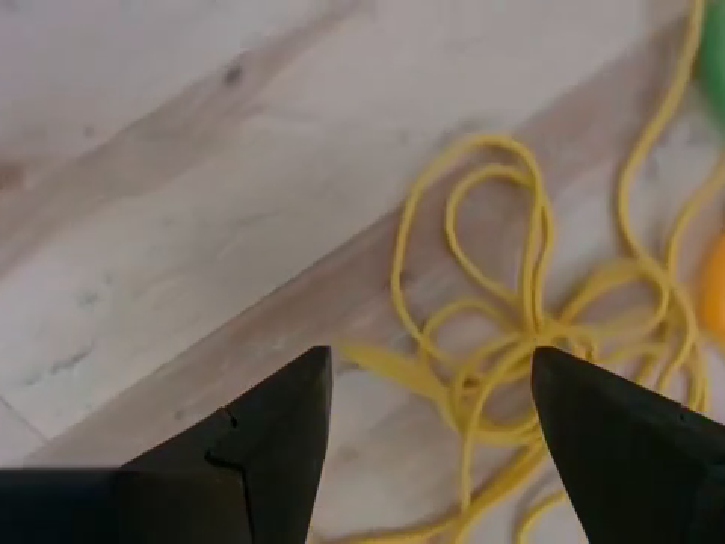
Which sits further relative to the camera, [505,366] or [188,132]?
[505,366]

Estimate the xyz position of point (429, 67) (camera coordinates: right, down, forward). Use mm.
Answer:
(16, -50, 118)

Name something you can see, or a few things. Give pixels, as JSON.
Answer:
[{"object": "rubber bands", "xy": [536, 316]}]

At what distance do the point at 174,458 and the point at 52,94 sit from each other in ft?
0.282

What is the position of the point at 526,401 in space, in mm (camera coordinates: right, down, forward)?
(51, 40, 149)

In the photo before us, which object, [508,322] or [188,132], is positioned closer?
[188,132]

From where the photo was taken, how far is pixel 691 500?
0.187ft

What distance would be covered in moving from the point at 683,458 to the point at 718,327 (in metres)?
0.114

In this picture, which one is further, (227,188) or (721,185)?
(721,185)

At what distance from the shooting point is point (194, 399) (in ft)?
0.424

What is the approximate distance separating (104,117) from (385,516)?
133mm

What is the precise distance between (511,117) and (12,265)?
12.4 centimetres

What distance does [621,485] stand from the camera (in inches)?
2.80

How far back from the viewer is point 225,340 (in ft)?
0.416

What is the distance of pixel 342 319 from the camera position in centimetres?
13.1

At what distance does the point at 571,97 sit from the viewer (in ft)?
0.415

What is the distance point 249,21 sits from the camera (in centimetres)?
10.8

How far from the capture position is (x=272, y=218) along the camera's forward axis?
0.397 feet
